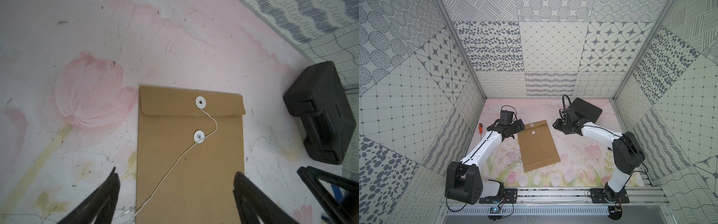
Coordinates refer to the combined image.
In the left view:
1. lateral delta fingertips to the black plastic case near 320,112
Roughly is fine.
That's 15 in right.
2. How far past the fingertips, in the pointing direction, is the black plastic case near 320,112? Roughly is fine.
About 9 in along the axis.
